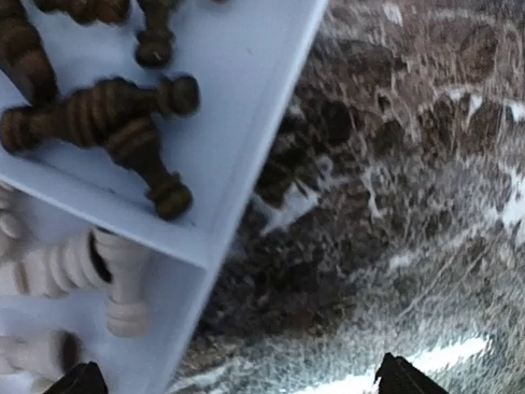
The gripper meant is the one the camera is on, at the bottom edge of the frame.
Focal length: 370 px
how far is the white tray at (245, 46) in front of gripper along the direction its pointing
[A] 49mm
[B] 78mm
[A] 49mm
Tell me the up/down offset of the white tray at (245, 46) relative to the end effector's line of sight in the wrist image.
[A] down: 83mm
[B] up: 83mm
[B] up: 83mm
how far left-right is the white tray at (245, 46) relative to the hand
right: 1mm
